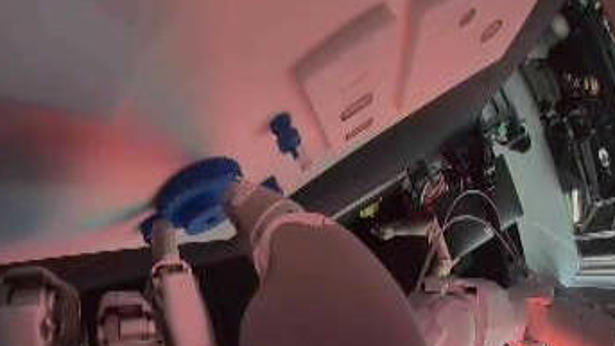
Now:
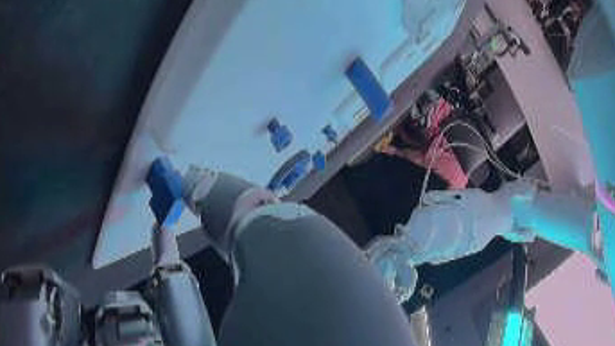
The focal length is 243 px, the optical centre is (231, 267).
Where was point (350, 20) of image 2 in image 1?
out of view
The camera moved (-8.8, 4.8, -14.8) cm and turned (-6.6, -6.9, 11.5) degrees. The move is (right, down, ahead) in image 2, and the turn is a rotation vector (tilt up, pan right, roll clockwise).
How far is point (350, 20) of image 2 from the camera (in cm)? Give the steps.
In image 1: out of view, so can't triangulate
Depth ≈ 9.3 cm
